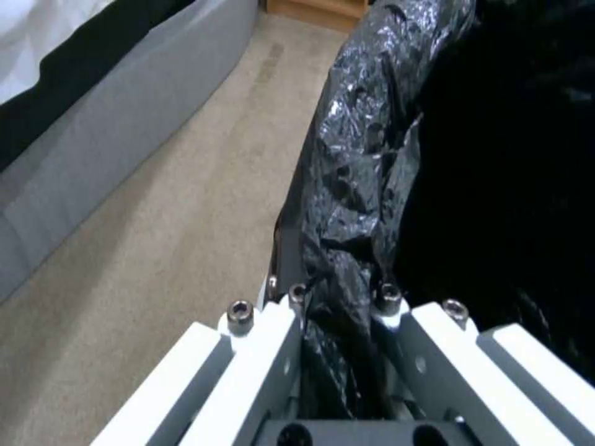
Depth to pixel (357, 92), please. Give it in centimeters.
around 12.0 cm
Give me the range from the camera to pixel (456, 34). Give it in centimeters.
around 14.5 cm
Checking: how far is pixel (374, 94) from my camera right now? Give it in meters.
around 0.122 m
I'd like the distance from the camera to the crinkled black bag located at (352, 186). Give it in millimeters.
around 108 mm
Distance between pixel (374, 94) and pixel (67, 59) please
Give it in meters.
around 0.518 m
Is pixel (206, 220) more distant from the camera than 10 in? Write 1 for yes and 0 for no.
1
